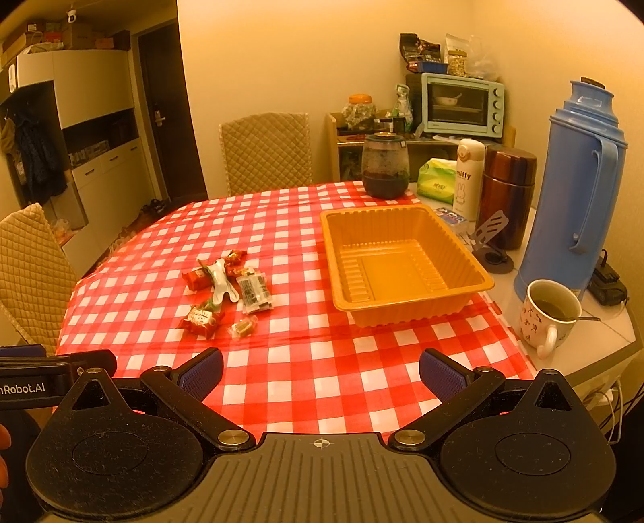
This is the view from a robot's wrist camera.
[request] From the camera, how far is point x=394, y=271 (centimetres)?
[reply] Estimated at 50 cm.
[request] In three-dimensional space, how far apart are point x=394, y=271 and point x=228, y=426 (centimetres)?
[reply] It's about 46 cm.
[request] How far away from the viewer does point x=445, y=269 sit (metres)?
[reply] It's about 0.46 m away.
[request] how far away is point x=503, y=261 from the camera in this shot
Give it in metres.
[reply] Approximately 0.49 m.
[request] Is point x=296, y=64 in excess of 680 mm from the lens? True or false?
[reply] true
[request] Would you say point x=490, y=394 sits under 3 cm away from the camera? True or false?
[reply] false
